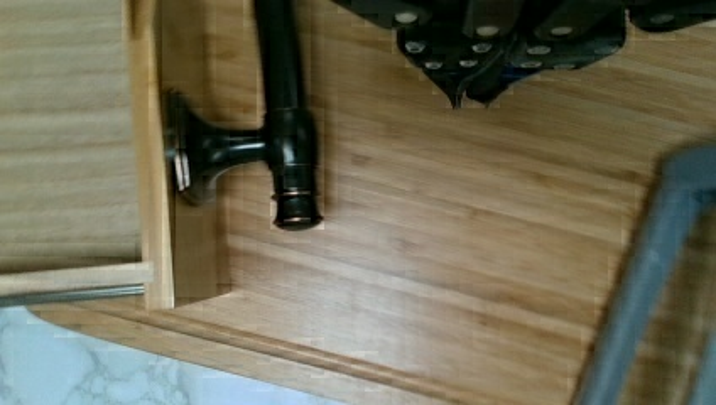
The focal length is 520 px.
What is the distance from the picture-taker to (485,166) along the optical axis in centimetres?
31.3

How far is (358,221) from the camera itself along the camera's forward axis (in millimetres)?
310

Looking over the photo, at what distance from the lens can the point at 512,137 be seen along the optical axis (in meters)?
0.315

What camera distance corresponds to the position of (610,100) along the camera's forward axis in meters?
0.316

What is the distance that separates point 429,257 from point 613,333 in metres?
0.105

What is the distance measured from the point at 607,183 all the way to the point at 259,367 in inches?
9.10

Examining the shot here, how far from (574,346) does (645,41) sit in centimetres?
18.9

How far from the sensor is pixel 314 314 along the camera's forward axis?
305 mm

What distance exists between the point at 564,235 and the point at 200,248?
205mm

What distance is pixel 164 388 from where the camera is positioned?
30.9 centimetres

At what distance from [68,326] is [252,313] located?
108mm

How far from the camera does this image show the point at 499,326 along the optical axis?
0.302m

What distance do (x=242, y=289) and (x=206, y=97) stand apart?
116 mm

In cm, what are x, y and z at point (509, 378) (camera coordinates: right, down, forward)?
(8.2, 10.4, 29.8)

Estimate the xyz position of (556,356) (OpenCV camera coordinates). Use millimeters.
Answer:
(109, 91, 299)

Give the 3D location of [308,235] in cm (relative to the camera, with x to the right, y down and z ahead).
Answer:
(-3.4, 2.3, 30.9)

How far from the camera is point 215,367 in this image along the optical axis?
30.4 centimetres

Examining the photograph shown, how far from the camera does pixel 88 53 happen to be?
312mm
